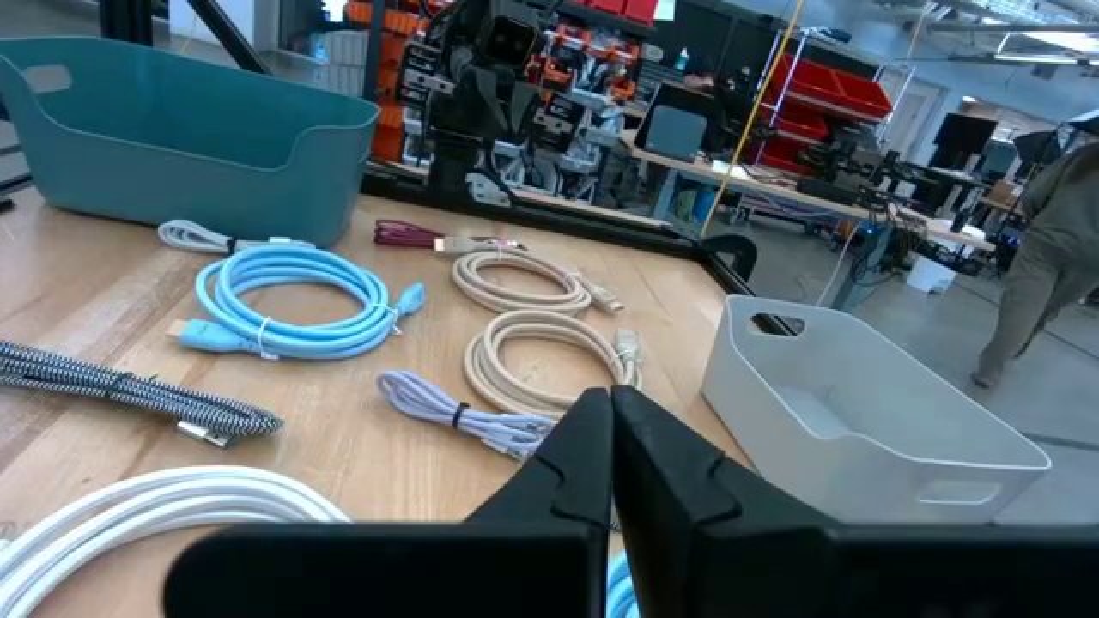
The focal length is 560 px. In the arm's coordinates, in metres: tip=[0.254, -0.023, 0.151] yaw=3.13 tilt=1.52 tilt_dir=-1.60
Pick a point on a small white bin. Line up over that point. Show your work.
Small white bin: at (845, 404)
Spot straight below the gripper: below the picture
Offset right in the picture ≈ 0.276 m
Offset up in the picture ≈ 0.300 m
Picture right, in the arm's axes = (cos(yaw), sin(yaw)) = (cos(3.13), sin(3.13)) = (-1.000, 0.012)
Picture up, in the arm's axes = (-sin(yaw), cos(yaw)) = (-0.012, -1.000)
Move = offset right · picture right + offset up · picture up = 0.276 · (-1.000, 0.012) + 0.300 · (-0.012, -1.000) = (-0.280, -0.297) m
Target = tip + move = (0.254, -0.023) + (-0.280, -0.297) = (-0.026, -0.320) m
Length of the move = √((-0.280)² + (-0.297)²) = 0.408 m
Lined up before moving (within 0.02 m)? 0.408 ≥ 0.02, so no
